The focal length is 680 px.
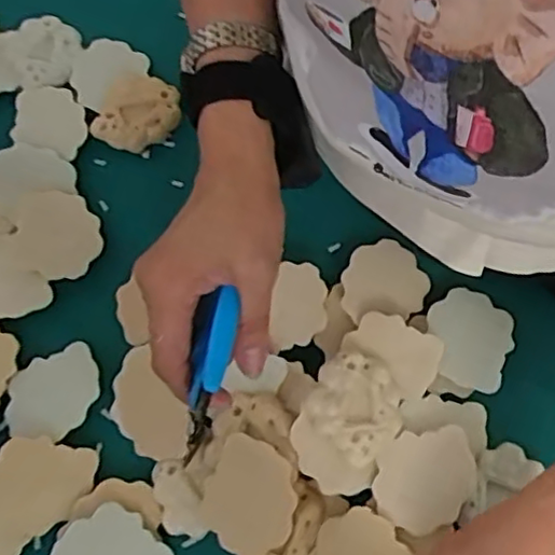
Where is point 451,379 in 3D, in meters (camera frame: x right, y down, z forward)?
(0.113, 0.065, 0.428)

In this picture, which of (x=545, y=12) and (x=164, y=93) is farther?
(x=164, y=93)

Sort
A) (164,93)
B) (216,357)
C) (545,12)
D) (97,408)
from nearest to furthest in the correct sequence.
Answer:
1. (545,12)
2. (216,357)
3. (97,408)
4. (164,93)

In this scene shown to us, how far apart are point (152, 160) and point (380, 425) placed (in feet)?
0.86

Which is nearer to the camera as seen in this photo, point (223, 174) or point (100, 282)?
point (223, 174)

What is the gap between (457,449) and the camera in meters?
0.41

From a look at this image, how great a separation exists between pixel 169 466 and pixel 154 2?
1.192 feet

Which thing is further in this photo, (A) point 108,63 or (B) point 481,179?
(A) point 108,63

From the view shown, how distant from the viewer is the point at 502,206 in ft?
0.89

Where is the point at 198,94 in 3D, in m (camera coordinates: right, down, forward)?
(-0.039, -0.097, 0.362)

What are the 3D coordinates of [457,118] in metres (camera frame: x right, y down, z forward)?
(0.065, -0.057, 0.230)

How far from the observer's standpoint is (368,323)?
44.2cm

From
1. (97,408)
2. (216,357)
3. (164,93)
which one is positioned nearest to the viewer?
(216,357)

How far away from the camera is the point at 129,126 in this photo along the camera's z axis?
0.53m

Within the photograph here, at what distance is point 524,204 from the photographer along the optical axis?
10.29 inches

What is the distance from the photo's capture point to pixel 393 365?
43.4 centimetres

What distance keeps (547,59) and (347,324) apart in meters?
0.29

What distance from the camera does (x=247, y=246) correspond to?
1.116ft

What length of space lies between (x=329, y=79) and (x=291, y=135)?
10.0 cm

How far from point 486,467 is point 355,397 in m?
0.10

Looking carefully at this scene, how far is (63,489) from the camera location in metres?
0.46

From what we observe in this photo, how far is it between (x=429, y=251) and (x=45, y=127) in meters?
0.31

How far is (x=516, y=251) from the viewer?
14.67 inches
